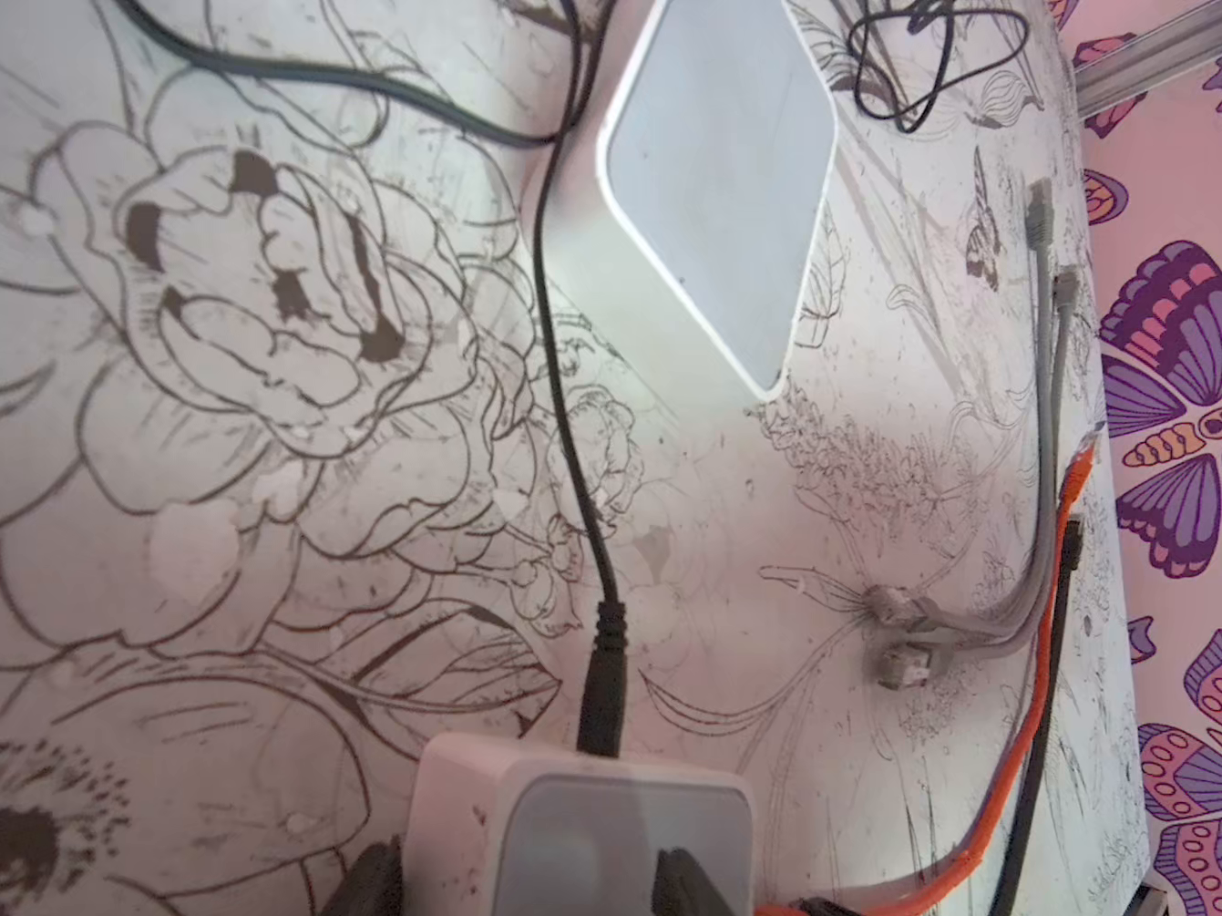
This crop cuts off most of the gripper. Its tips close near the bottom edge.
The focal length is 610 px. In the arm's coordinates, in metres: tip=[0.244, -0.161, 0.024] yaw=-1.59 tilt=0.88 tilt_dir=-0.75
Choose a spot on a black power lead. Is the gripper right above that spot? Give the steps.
Black power lead: at (467, 119)
Spot straight below the gripper: (522, 889)
Gap right in the image ≈ -0.003 m
Gap up in the image ≈ 0.129 m
Image right, in the arm's axes = (cos(yaw), sin(yaw)) = (cos(-1.59), sin(-1.59)) = (-0.019, -1.000)
Image up, in the arm's axes = (-sin(yaw), cos(yaw)) = (1.000, -0.019)
Move = gap right × image right + gap up × image up = -0.003 × (-0.019, -1.000) + 0.129 × (1.000, -0.019) = (0.129, 0.001) m
New position = tip + move = (0.244, -0.161) + (0.129, 0.001) = (0.373, -0.160) m
Length of the move = √(0.129² + 0.001²) = 0.129 m
Lined up (within 0.02 m)? 0.129 ≥ 0.02, so no
